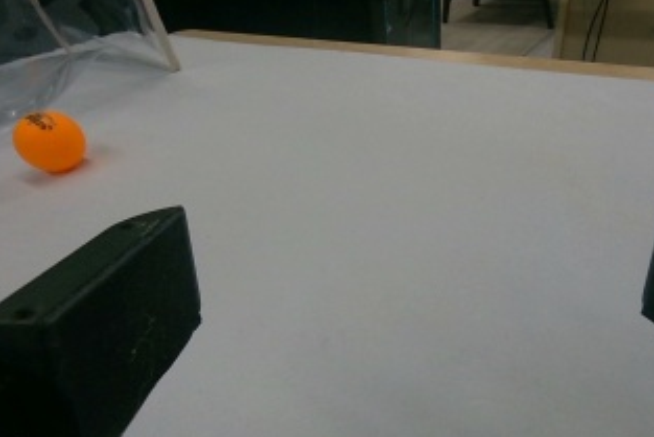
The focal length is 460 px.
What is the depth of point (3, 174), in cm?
31.6
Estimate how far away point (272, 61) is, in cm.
48.5
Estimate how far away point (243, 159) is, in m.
0.307
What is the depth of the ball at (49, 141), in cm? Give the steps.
Physical size ≈ 4.0 cm
Endpoints: (28, 164), (72, 119)
Size in pixels = √((72 − 28)² + (164 − 119)²) = 63 px
Depth = focal length × physical size / size in pixels = 460 × 4.0 / 63 = 29.2 cm
